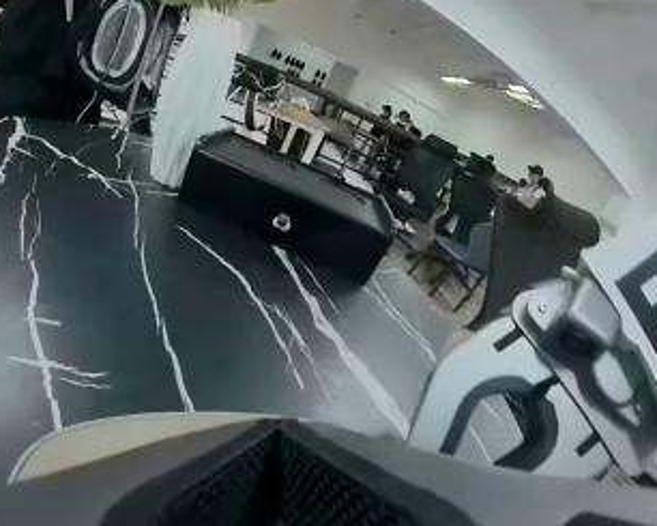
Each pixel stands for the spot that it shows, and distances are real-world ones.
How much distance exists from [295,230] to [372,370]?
174 mm

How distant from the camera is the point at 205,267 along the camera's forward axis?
0.27 metres

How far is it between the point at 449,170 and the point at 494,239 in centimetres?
214.5

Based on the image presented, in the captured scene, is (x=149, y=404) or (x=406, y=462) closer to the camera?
(x=406, y=462)

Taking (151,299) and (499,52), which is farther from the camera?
(499,52)

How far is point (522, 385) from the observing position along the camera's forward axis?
14.7 centimetres

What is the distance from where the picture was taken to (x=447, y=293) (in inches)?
111.14

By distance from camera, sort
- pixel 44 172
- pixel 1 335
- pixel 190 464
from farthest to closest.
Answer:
pixel 44 172, pixel 1 335, pixel 190 464

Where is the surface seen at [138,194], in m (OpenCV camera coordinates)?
(-0.210, -0.079, 0.318)

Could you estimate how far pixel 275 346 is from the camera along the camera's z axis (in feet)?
0.78

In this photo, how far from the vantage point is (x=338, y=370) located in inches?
9.88

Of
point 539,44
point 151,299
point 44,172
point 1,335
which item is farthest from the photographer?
point 539,44

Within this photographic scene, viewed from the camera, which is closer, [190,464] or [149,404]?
[190,464]

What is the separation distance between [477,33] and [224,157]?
356.4 centimetres

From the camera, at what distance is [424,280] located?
9.328ft

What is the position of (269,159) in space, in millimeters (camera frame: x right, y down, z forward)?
(-76, -138, 414)

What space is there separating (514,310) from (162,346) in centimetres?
20.4

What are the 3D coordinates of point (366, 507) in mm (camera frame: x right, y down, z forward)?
(10, 54, 63)

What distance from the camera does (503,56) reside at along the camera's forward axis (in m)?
2.88

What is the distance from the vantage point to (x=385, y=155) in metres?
3.32

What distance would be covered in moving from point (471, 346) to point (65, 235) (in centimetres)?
29.9

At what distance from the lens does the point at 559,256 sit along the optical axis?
3.627 feet

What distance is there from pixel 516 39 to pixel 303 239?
384.8 centimetres
